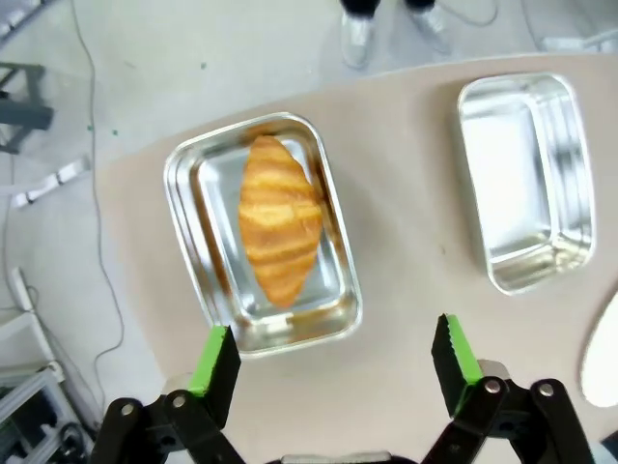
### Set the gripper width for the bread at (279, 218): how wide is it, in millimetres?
68 millimetres

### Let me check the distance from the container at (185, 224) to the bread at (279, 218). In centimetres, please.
7.9 centimetres

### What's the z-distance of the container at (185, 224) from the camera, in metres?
0.276 metres

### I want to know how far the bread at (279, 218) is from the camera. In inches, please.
10.6 inches

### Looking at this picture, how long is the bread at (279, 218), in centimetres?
12.9 centimetres

